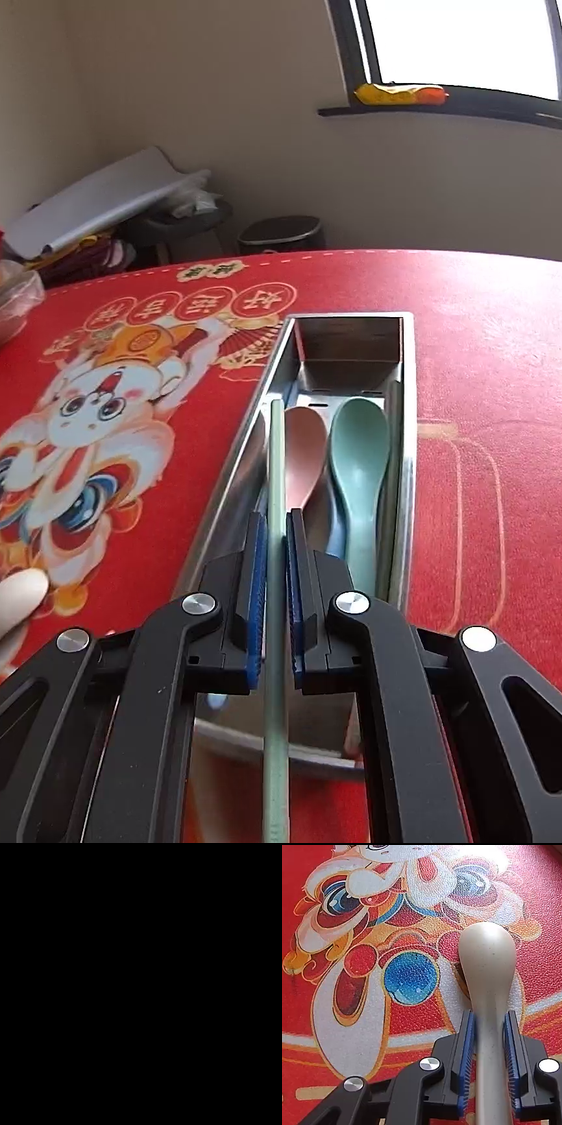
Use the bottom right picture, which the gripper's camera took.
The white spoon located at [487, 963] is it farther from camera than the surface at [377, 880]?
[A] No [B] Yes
[A]
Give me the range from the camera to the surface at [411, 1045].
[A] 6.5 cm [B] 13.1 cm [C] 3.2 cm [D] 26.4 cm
[B]
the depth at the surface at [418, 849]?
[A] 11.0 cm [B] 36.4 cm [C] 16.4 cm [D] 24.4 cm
[D]
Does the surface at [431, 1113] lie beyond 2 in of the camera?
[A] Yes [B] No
[A]
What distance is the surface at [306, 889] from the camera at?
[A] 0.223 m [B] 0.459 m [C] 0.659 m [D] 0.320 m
[A]
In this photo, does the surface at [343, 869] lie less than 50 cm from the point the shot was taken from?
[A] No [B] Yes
[B]
